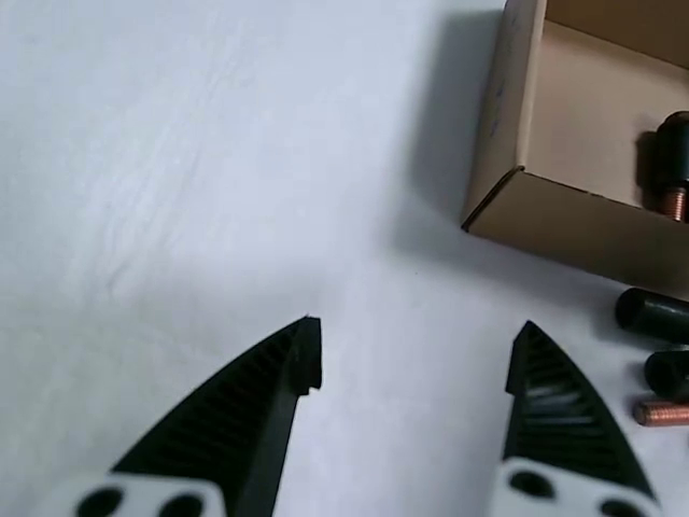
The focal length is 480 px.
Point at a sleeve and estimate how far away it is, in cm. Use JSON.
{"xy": [650, 313], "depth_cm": 20.3}
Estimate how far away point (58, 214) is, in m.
0.198
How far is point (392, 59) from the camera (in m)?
0.269
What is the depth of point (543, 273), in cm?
22.3
